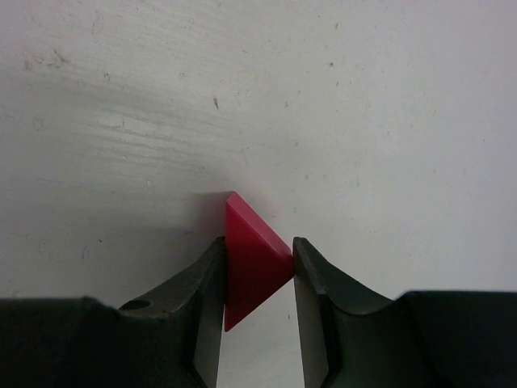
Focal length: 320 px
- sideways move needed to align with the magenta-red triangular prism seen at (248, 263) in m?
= left by 0.006
